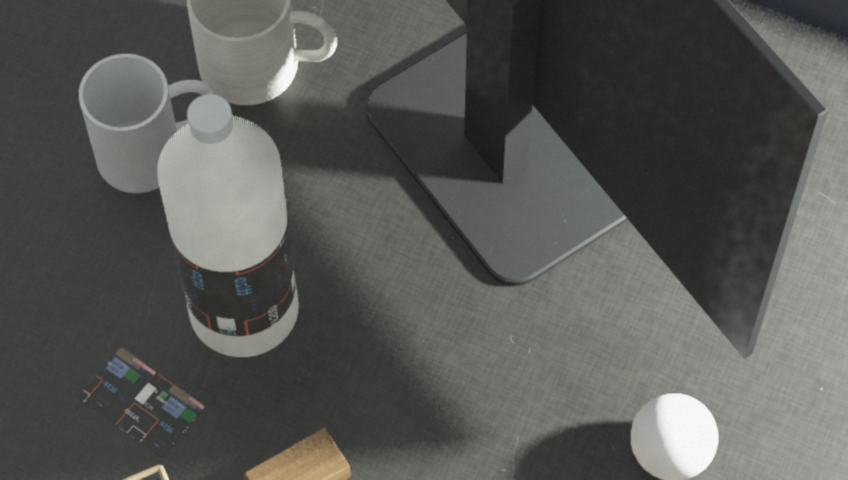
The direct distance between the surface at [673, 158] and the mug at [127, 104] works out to 1.7 ft.
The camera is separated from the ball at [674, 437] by 5.5 ft.
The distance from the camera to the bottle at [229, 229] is 5.2 ft.
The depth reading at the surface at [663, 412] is 5.6 ft.
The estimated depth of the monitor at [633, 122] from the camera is 5.3 ft.
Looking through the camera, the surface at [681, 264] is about 5.5 ft away.
